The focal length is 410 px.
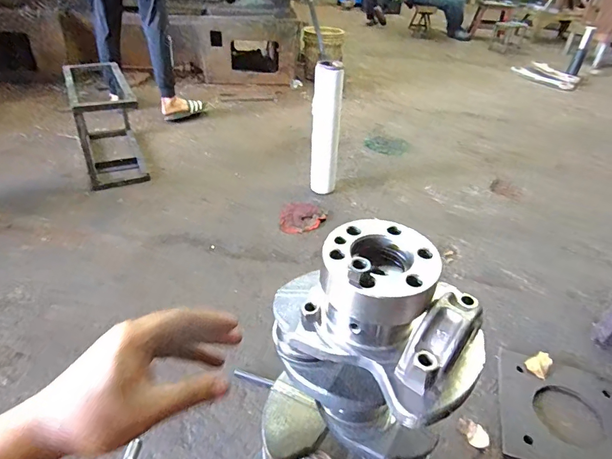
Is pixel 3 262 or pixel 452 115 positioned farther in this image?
pixel 452 115

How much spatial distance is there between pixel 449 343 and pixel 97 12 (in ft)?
7.610

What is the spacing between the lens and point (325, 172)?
1.658 metres

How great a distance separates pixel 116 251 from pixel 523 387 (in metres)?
1.224

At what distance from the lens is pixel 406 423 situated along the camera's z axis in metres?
0.251

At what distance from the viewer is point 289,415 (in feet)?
1.323

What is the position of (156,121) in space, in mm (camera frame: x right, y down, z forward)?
(-799, -581, 2199)

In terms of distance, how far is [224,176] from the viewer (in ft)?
5.933

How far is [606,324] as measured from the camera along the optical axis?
111.6 centimetres

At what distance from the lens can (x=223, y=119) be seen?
224.4cm

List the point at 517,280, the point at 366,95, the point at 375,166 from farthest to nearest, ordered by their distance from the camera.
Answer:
the point at 366,95 > the point at 375,166 > the point at 517,280

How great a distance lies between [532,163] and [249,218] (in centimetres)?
147.9

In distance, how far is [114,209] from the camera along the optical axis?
152.2 centimetres

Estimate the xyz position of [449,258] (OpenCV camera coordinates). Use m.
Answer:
(0.494, 0.101, 1.407)

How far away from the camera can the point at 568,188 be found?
1.844 meters

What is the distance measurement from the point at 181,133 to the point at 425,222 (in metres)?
1.309

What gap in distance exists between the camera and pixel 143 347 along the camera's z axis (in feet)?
0.978

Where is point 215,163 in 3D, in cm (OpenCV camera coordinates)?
(-41.7, -30.7, 189.9)

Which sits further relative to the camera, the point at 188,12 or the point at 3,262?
the point at 188,12

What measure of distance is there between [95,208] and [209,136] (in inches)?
29.84

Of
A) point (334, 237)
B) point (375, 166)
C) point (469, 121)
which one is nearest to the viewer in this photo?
point (334, 237)

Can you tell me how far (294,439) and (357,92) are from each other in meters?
2.686

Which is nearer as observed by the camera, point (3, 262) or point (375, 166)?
point (3, 262)
